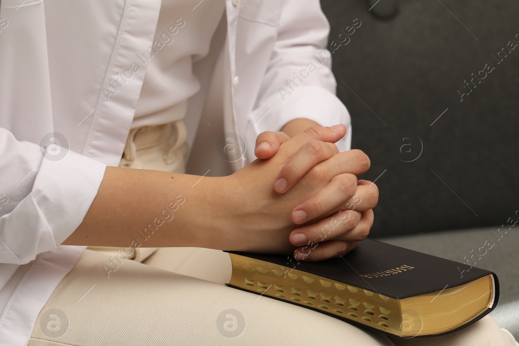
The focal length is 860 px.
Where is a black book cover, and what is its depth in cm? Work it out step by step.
Position in the image: (386, 270)
Edges: (232, 251), (497, 279)
Size in the image = √((497 - 232)² + (279 - 251)²) = 266 px
Real size ≈ 23.6 cm
Depth = focal length × real size / size in the image = 860 × 23.6 / 266 = 76.3 cm
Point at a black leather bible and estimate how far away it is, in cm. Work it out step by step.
Position in the image: (375, 287)
Edges: (233, 272), (496, 300)
Size in the image = √((496 - 233)² + (300 - 272)²) = 264 px
Real size ≈ 23.0 cm
Depth = focal length × real size / size in the image = 860 × 23.0 / 264 = 74.9 cm
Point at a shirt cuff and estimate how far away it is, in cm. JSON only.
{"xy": [45, 209], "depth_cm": 71.1}
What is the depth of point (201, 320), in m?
0.726
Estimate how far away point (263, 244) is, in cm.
78.5
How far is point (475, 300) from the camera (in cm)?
76.3
